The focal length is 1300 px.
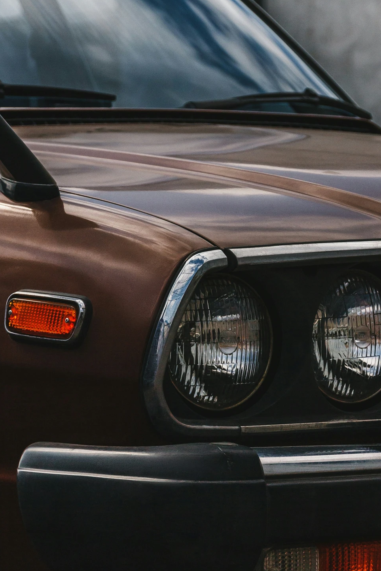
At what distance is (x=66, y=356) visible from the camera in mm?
2080

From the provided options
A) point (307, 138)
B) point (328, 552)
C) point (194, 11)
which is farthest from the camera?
point (194, 11)

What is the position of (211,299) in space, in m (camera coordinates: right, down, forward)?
(0.03, 0.02, 2.12)

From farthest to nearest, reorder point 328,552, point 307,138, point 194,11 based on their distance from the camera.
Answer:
point 194,11 > point 307,138 > point 328,552

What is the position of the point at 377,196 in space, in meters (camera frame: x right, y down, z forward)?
(0.34, -0.16, 2.37)

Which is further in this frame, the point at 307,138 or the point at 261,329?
the point at 307,138

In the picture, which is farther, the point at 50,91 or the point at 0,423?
the point at 50,91

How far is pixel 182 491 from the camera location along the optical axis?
1.93 m

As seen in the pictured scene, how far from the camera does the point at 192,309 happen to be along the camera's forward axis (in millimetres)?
2101

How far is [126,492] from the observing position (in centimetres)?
195

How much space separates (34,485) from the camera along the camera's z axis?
2017 mm

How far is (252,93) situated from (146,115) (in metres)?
0.40

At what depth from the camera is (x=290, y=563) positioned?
2.04 m

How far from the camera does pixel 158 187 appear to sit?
236 centimetres

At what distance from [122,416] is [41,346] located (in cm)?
18

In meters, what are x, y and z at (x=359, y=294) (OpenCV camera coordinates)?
(0.29, 0.02, 2.21)

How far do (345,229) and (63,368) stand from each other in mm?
527

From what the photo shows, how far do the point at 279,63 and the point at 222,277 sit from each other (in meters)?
1.68

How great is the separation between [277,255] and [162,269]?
0.19 metres

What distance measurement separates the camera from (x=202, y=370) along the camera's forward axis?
6.90 feet

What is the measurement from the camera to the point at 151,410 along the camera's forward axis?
2.02 m

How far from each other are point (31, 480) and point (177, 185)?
2.11ft

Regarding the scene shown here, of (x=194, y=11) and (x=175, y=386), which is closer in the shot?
(x=175, y=386)
